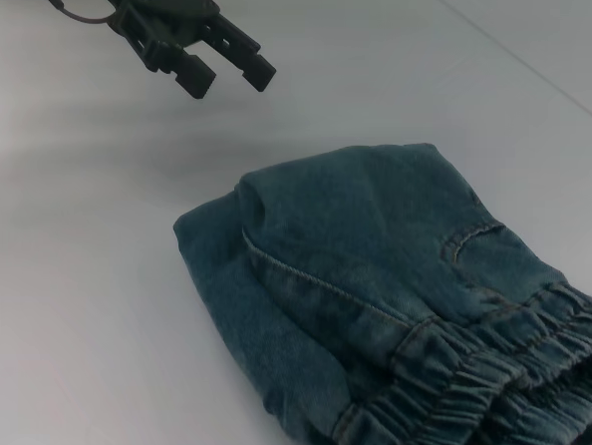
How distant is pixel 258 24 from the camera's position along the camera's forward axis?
2.365ft

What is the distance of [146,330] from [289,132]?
239mm

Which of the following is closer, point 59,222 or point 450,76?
point 59,222

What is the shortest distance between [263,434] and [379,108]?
1.147 ft

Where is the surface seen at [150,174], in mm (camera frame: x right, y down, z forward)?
(-112, -37, 471)

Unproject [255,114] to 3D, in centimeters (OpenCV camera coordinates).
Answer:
(-3.7, -9.8, 54.7)

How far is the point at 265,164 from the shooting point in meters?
0.484

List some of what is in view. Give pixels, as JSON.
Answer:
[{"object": "waist", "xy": [484, 385]}, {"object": "shorts", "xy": [386, 276]}]

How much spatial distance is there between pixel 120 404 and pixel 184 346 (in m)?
0.046

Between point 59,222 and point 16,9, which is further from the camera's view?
point 16,9

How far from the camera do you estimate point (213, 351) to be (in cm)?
33.7

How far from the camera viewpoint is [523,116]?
557 millimetres

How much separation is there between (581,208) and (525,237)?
2.49 inches

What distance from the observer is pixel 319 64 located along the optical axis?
2.085ft

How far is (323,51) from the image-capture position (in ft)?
2.178

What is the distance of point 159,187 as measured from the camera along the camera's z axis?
1.502 ft

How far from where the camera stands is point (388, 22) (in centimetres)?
73.6

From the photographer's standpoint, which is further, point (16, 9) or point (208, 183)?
point (16, 9)
